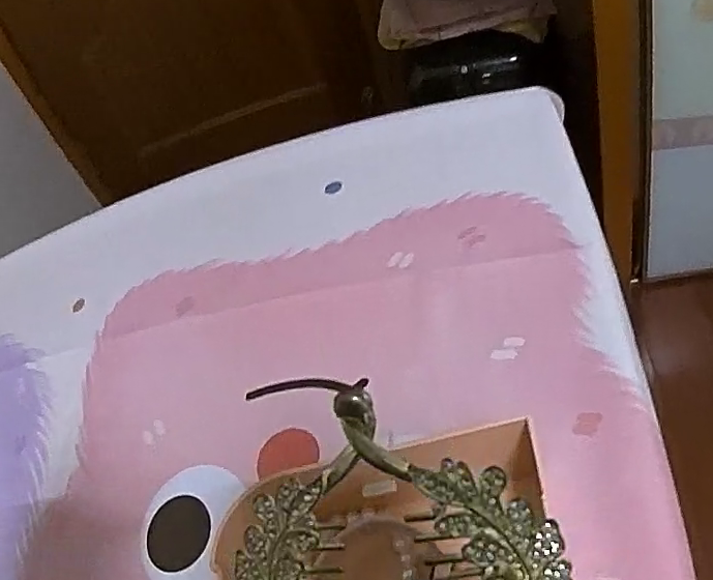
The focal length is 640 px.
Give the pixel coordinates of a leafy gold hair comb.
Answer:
[409, 561]

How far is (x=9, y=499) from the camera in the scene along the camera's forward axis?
0.365 meters

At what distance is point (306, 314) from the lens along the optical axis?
14.40 inches

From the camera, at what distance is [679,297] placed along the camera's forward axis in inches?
41.36

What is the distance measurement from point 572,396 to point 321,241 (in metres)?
0.195

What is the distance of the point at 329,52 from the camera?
1.462 m

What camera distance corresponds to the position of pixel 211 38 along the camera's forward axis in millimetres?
1424

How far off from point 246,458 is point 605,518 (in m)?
0.180

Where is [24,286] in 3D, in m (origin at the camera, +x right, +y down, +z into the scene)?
(-0.304, -0.020, 0.522)

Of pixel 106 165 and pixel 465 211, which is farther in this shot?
pixel 106 165

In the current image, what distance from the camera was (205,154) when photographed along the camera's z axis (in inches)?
66.16

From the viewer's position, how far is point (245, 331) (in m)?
0.374

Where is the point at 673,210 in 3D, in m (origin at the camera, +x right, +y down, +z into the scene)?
(0.510, -0.150, 0.955)

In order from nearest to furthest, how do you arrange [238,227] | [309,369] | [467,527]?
[467,527], [309,369], [238,227]

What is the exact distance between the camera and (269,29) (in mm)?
1412

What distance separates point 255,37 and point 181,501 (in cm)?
133.3

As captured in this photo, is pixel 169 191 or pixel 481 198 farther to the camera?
pixel 169 191

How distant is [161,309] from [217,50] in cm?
120.8
